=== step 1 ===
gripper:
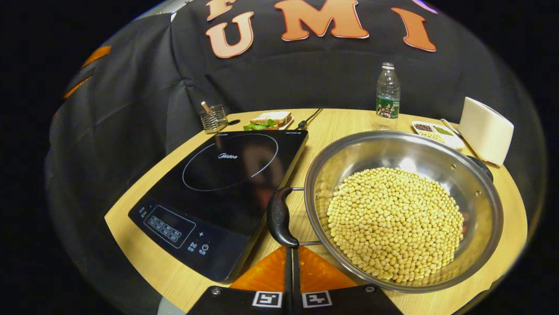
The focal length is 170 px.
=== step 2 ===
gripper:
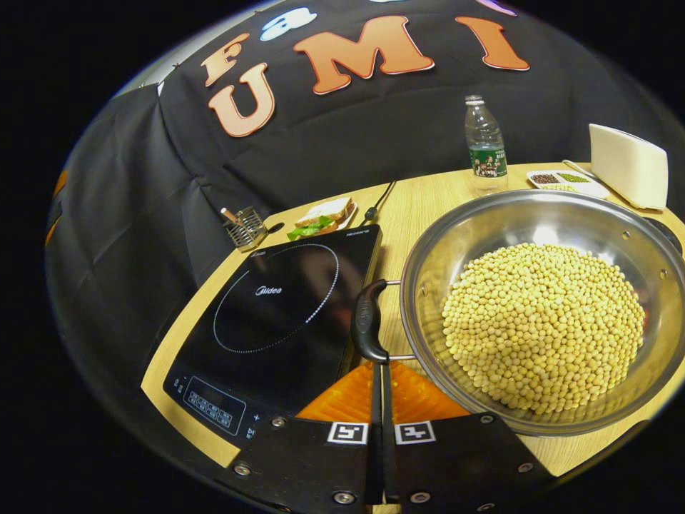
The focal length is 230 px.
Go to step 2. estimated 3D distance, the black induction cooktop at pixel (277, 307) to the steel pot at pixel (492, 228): 0.265 metres
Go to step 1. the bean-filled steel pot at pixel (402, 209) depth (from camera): 0.168 metres
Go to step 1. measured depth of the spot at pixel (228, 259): 0.127 metres
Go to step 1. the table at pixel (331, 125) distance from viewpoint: 0.505 metres
